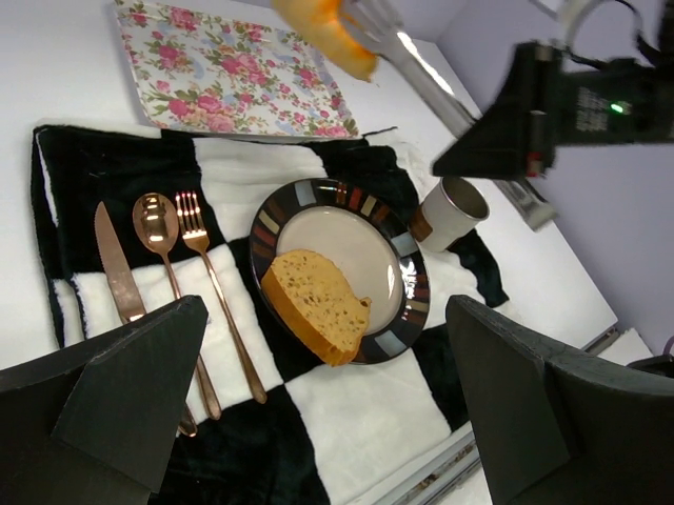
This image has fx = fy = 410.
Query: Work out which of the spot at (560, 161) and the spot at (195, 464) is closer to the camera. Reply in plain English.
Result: The spot at (195, 464), I think.
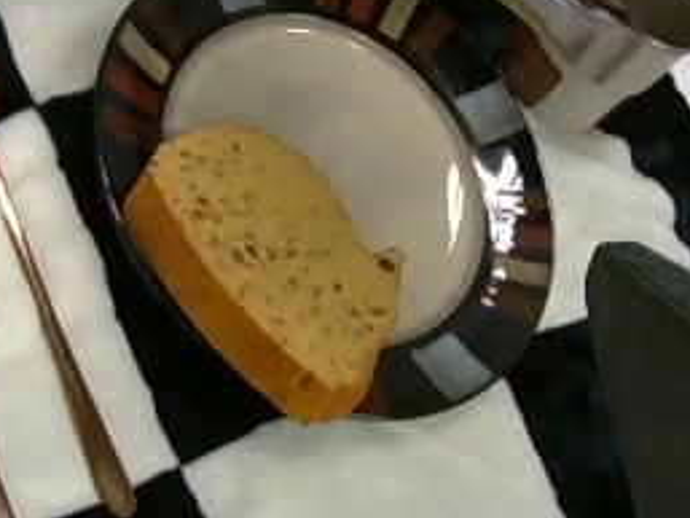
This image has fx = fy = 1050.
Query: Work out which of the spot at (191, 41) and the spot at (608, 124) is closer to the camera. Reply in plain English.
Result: The spot at (191, 41), I think.
